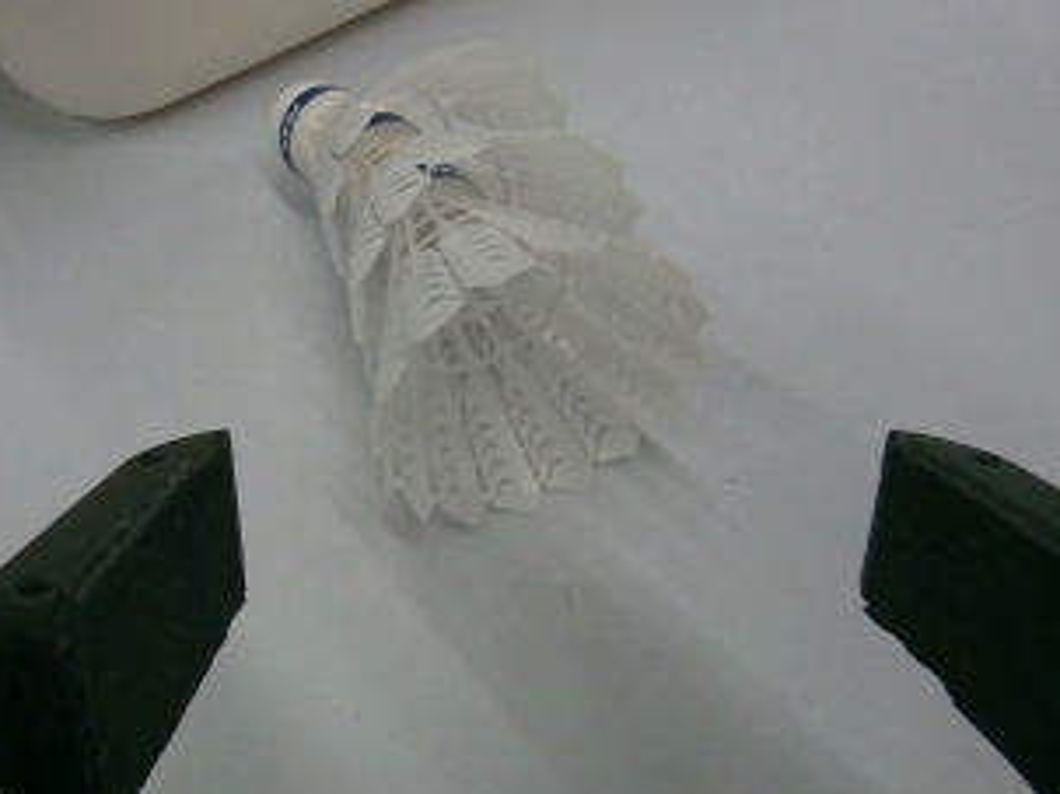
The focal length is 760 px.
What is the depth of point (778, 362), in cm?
17.4
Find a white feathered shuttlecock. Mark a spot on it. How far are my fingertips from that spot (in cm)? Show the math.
Where the fingertips would meet: at (545, 463), depth ≈ 11.2 cm
White feathered shuttlecock: at (526, 320), depth ≈ 17.8 cm
Ahead = object depth - fingertip depth = 17.8 - 11.2 = 6.6 cm
Right of the fingertips ≈ 0.1 cm
Down from the fingertips ≈ -3.0 cm
Total distance = √(ahead² + right² + down²) = √(6.6² + 0.1² + (-3.0)²) = 7.3 cm
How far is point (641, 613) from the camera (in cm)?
14.3
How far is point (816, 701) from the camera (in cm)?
13.4
